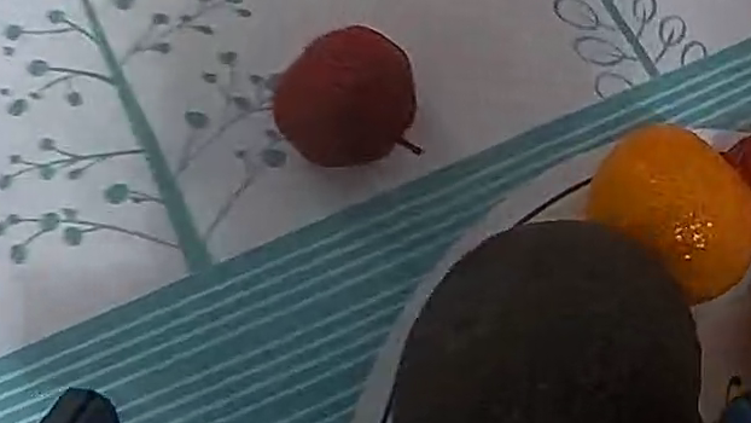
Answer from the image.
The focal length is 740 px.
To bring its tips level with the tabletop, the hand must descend 3 cm.
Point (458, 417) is 4 cm above the tabletop.
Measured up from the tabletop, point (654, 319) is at 5 cm.
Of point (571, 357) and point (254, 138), point (571, 357) is higher.
